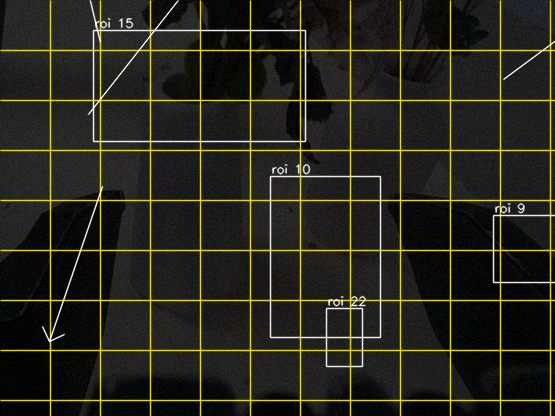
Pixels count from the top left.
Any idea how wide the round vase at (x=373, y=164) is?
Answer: 3.0 inches.
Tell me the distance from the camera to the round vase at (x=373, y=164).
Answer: 11.1 inches.
